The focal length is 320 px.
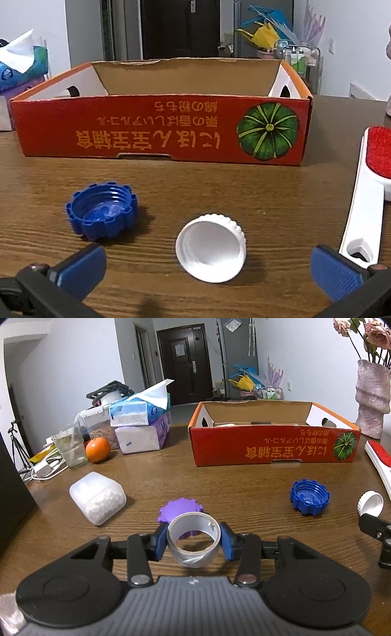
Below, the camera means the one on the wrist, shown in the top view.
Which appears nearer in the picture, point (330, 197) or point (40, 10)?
point (330, 197)

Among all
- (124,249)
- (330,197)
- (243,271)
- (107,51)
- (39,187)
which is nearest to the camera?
(243,271)

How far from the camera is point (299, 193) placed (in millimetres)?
263

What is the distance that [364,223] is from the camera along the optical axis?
7.63 inches

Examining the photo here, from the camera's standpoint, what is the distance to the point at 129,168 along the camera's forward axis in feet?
1.031

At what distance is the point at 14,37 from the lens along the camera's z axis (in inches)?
96.53

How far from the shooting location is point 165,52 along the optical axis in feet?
15.032

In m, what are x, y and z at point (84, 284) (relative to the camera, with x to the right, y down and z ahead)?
(-0.041, 0.045, 0.103)

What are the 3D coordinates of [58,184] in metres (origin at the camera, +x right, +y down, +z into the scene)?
(-0.135, 0.024, 0.290)

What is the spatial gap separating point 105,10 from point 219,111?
3.683 meters

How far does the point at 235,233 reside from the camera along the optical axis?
0.169 m

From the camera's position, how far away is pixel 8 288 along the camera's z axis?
7.5 centimetres

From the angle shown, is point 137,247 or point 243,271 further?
point 137,247

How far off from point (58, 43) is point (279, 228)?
2827mm

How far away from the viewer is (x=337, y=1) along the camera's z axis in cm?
145.6

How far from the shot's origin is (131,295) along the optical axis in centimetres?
17.2

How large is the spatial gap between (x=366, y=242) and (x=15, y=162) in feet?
1.212

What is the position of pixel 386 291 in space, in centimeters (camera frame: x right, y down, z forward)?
(5.1, 3.5, 6.8)

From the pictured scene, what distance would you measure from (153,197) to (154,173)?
39 millimetres

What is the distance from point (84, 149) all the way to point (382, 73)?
112.2 cm

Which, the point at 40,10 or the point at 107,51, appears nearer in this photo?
the point at 40,10

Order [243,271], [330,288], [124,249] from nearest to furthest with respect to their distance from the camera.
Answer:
[330,288], [243,271], [124,249]

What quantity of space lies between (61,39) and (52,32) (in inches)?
4.53
